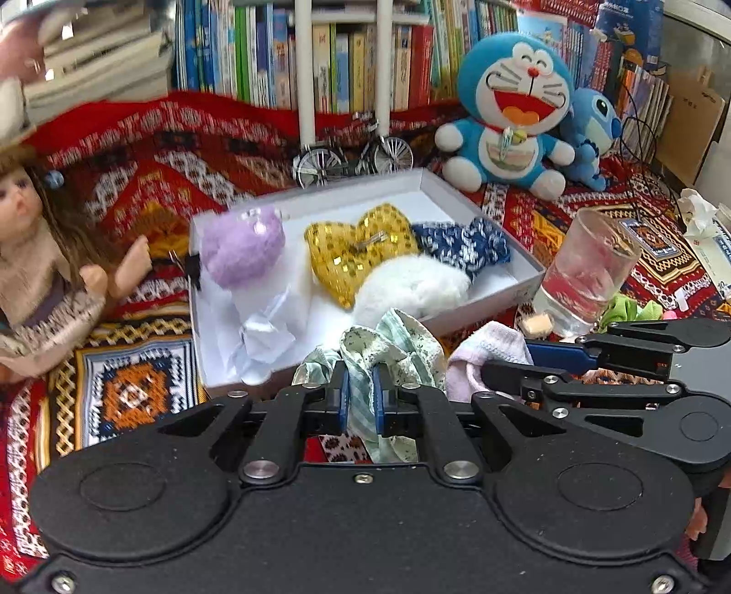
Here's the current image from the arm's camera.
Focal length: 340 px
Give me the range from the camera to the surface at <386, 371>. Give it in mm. 133 mm
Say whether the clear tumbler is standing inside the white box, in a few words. No, it's outside the box.
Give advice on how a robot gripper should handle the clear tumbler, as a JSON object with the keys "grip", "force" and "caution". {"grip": "close the jaws around opposite sides of the tumbler", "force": "gentle but firm enough to prevent slipping", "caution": "it may be breakable, so avoid squeezing hard or knocking it over"}
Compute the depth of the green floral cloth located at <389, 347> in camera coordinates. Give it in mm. 152 mm
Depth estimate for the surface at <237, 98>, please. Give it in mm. 363 mm
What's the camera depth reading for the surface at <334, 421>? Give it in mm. 95 mm
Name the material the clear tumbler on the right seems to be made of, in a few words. Clear glass or plastic
